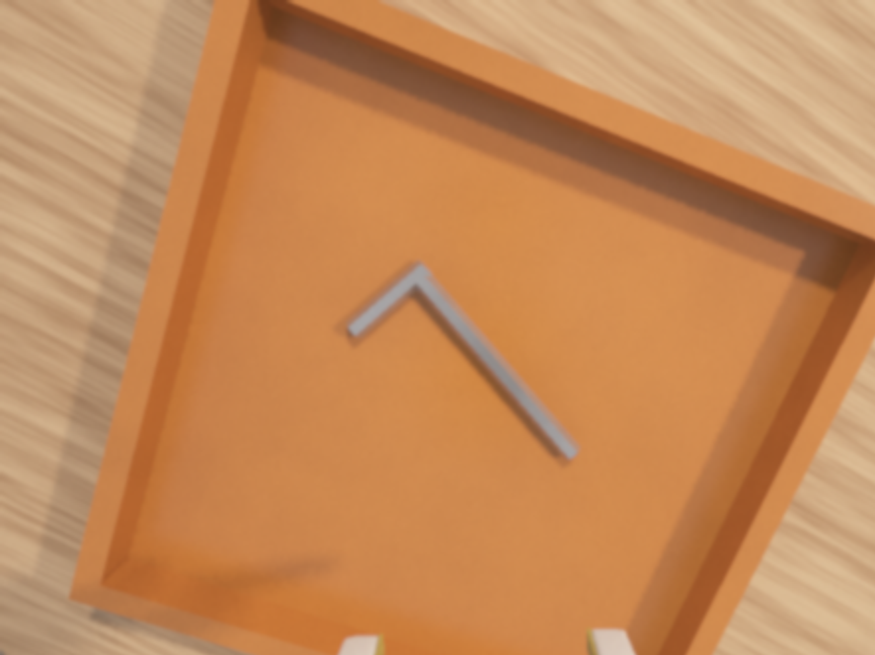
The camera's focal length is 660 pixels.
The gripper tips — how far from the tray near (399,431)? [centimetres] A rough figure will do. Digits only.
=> 7
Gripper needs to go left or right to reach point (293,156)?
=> left
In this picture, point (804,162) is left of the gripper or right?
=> right
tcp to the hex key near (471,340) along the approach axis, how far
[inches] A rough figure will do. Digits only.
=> 2
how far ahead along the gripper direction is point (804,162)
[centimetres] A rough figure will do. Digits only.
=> 6
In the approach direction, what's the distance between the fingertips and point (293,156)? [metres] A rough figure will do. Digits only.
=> 0.06
